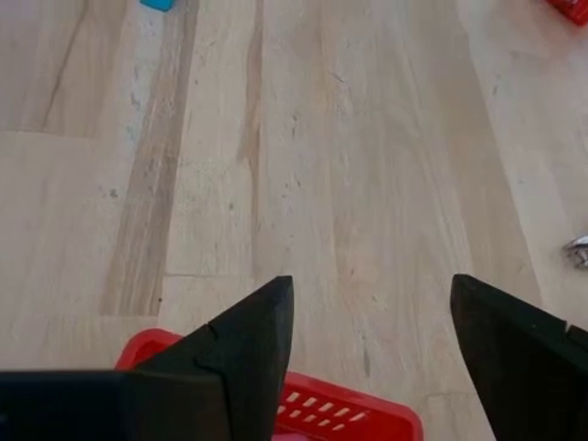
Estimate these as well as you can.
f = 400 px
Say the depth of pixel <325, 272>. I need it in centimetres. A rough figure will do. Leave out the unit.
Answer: 23
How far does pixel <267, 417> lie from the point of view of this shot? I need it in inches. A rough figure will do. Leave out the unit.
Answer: 3
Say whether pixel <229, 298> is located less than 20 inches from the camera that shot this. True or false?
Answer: True.
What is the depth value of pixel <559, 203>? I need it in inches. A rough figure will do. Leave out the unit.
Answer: 11
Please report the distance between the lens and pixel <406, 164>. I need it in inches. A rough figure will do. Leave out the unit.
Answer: 11
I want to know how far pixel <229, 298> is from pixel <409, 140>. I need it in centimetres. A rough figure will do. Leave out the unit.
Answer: 17
